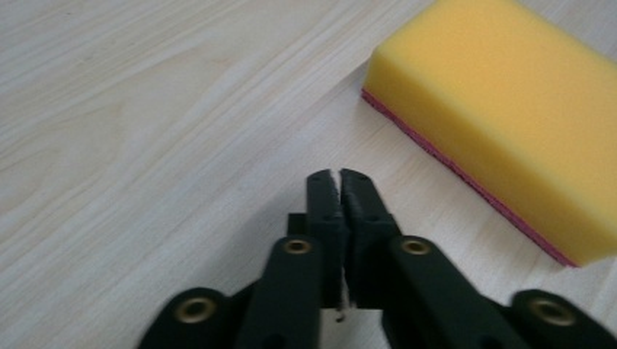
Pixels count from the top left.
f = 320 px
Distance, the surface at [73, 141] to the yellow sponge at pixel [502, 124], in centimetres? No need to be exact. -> 17 centimeters
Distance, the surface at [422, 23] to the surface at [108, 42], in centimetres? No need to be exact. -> 15 centimeters
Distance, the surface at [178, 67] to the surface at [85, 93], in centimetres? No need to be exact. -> 4 centimeters
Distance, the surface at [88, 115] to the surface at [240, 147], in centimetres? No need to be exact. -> 7 centimeters
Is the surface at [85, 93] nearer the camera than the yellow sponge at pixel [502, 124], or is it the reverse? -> the yellow sponge at pixel [502, 124]
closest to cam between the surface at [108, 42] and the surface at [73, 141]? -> the surface at [73, 141]
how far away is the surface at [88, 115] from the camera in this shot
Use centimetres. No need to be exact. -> 14 centimeters
